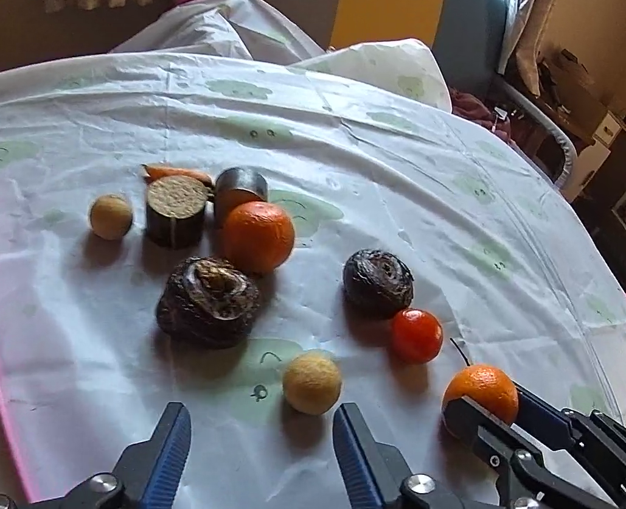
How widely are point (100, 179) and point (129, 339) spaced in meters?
0.126

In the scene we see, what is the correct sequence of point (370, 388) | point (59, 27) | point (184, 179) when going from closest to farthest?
1. point (370, 388)
2. point (184, 179)
3. point (59, 27)

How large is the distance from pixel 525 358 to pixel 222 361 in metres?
0.212

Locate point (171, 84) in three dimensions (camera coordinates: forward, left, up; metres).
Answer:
(0.334, 0.135, 0.177)

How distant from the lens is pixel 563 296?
31.6cm

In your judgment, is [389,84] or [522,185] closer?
[522,185]

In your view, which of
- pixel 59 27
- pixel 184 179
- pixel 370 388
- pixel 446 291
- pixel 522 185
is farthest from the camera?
pixel 59 27

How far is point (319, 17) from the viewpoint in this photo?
91.7cm

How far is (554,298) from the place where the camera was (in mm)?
306

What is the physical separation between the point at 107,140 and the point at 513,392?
314mm

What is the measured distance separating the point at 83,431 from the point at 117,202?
12.1 cm

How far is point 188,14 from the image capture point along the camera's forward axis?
589 mm

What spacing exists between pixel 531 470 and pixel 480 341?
0.128m

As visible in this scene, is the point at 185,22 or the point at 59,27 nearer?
the point at 185,22

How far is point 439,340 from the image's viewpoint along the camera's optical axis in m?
0.190

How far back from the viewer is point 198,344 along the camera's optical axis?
0.526 ft

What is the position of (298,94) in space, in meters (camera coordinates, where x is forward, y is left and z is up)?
(0.395, 0.011, 0.181)

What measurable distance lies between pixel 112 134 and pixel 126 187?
71mm

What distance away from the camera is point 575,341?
274 mm

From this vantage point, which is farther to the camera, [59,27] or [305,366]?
[59,27]

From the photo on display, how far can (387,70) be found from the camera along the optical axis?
2.017ft

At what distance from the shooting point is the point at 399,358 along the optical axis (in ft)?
0.641

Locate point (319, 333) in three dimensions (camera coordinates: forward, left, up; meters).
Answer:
(0.192, -0.004, -0.041)
